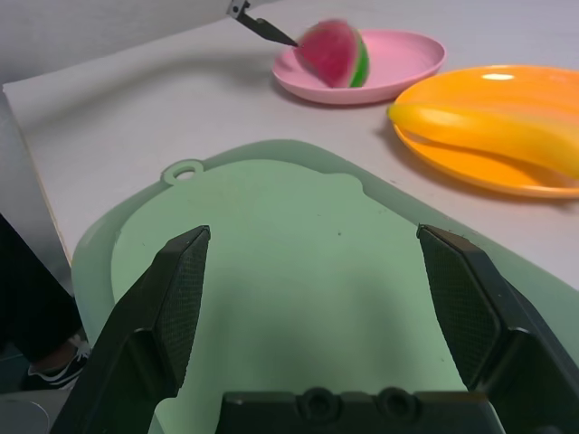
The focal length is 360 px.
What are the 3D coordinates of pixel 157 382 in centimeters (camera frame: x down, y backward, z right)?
(4.0, -8.5, -3.0)

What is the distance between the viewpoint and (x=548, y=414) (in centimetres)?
6.9

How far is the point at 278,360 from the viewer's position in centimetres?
17.3

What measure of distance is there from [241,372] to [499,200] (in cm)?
19.5

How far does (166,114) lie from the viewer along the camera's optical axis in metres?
0.39

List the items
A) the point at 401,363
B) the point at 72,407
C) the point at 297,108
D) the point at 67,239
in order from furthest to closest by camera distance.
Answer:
1. the point at 297,108
2. the point at 67,239
3. the point at 401,363
4. the point at 72,407

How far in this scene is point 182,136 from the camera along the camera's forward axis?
35.1 cm

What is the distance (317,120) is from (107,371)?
30.3 centimetres

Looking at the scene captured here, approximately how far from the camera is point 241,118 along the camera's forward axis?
362 millimetres

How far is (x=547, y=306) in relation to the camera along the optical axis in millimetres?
177

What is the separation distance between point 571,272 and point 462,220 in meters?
0.06

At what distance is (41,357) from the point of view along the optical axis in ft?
2.39

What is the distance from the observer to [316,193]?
25.9cm

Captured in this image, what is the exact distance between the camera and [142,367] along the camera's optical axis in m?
0.08

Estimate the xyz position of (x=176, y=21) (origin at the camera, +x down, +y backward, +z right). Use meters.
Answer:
(-0.437, -0.789, -0.241)

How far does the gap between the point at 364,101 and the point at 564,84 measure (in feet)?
0.56

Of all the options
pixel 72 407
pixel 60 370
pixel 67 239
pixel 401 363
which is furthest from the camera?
pixel 60 370

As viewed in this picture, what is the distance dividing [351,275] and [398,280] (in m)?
0.03

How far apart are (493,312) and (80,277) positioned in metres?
0.23

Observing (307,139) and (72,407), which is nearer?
(72,407)

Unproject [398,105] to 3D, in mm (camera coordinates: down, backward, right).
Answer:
(-88, -282, 90)

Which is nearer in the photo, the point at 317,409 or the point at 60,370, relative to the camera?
the point at 317,409

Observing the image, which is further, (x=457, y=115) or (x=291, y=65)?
(x=291, y=65)
